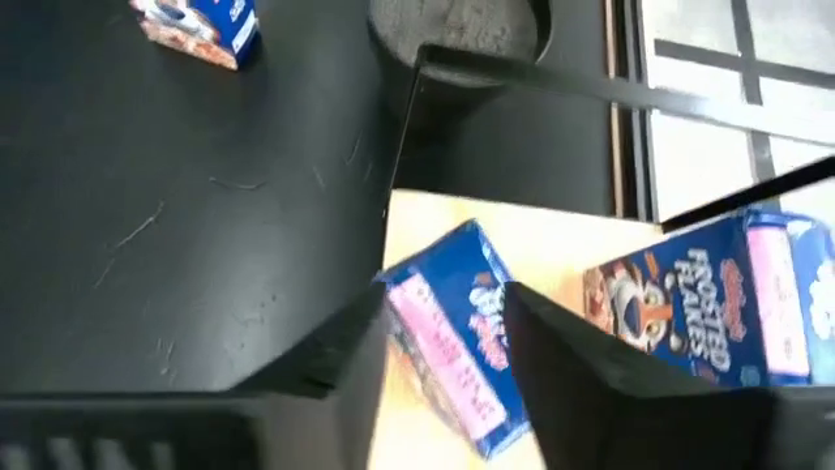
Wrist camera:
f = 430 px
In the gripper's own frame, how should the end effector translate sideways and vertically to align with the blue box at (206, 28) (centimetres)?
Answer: It's 15.5 cm left and 8.7 cm up in the gripper's frame.
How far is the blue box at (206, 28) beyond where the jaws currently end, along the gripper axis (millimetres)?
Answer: 226 mm more.
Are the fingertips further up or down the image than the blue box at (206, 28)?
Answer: In the image, the fingertips appear further down.
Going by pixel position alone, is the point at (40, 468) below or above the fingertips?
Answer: In the picture, the point at (40, 468) is below the fingertips.
